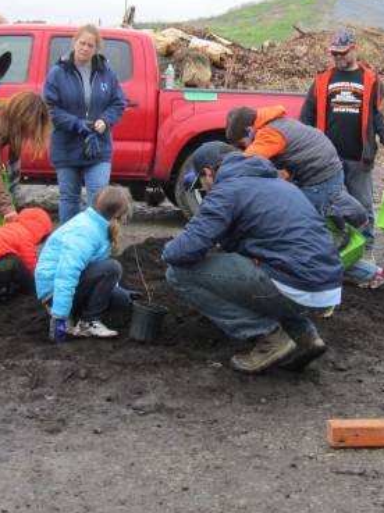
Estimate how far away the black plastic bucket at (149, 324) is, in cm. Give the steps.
Edge pixels: (151, 302), (140, 342)
True size ≈ 24.7 cm
Size in pixels = √((151 − 140)² + (342 − 302)²) = 41 px
Focal length ≈ 1040 px
Distance = focal length × true size / size in pixels = 1040 × 24.7 / 41 = 626.5 cm
